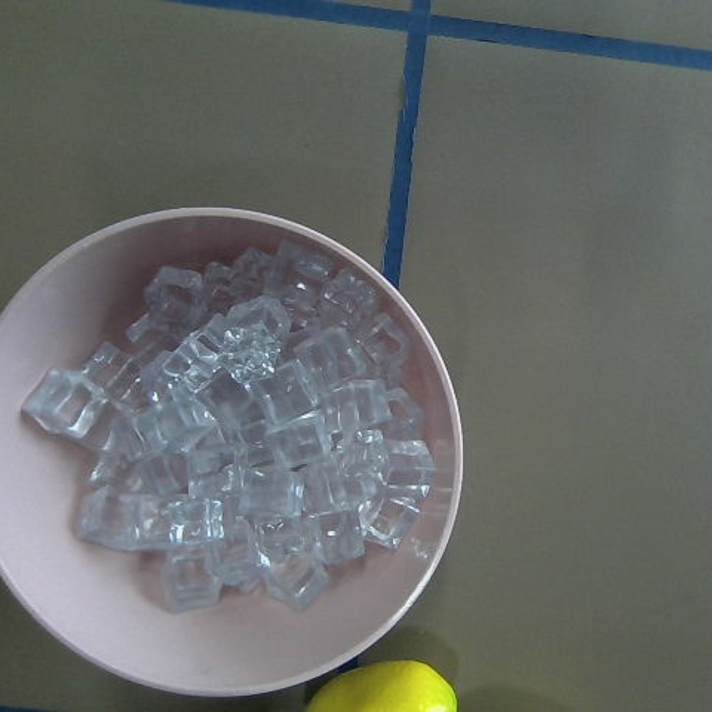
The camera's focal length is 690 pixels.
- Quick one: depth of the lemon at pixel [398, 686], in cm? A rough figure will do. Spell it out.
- Thirty-five centimetres
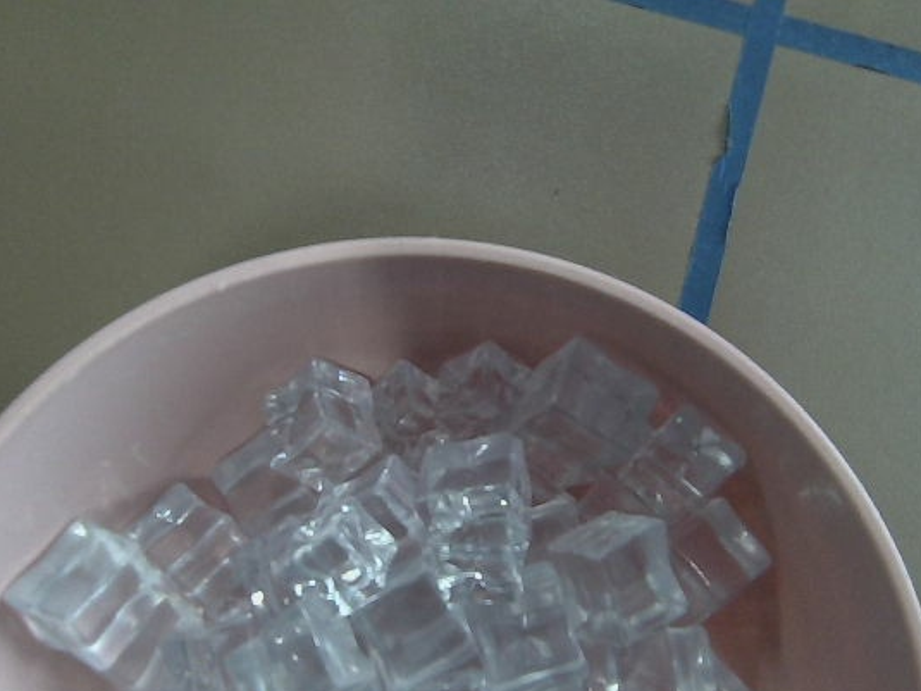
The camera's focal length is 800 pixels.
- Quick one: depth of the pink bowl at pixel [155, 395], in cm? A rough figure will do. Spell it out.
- Seventeen centimetres
